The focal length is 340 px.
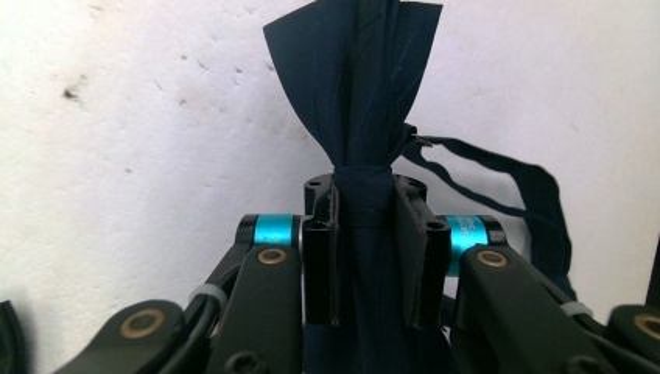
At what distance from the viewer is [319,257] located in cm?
7.9

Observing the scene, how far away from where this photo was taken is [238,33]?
0.15m

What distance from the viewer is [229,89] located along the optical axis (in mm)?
147

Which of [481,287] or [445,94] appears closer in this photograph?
[481,287]

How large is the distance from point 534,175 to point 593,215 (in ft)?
0.10

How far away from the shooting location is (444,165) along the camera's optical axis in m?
0.14

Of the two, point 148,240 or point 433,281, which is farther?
point 148,240

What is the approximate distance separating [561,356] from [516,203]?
108 millimetres

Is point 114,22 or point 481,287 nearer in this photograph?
point 481,287

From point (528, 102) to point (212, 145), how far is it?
0.454ft

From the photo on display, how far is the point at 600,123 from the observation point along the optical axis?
14.6 cm

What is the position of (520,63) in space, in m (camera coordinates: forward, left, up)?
(0.149, -0.084, 0.055)

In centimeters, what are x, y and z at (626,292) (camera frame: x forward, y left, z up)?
(14.0, -12.4, -4.4)

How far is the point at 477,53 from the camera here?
149mm

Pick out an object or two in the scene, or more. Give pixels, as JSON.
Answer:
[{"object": "bunched dark cloth strap", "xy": [354, 102]}]

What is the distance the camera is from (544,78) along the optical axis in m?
0.15

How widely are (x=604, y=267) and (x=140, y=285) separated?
193mm

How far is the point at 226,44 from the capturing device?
14.9 cm
